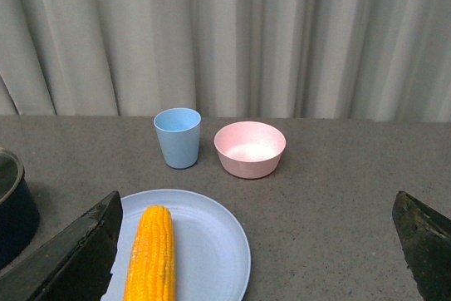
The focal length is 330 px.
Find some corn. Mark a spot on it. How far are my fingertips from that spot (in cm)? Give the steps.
Where the fingertips would meet: pixel (249, 199), depth ≈ 10.0 cm
Corn: pixel (149, 263), depth ≈ 34.6 cm
Ahead = object depth - fingertip depth = 34.6 - 10.0 = 24.6 cm
Right of the fingertips ≈ -8.7 cm
Down from the fingertips ≈ 12.3 cm
Total distance = sqrt(ahead^2 + right^2 + down^2) = sqrt(24.6^2 + (-8.7)^2 + 12.3^2) = 28.8 cm
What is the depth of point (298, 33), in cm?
62.9
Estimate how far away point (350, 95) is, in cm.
70.8
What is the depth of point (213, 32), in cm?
63.9
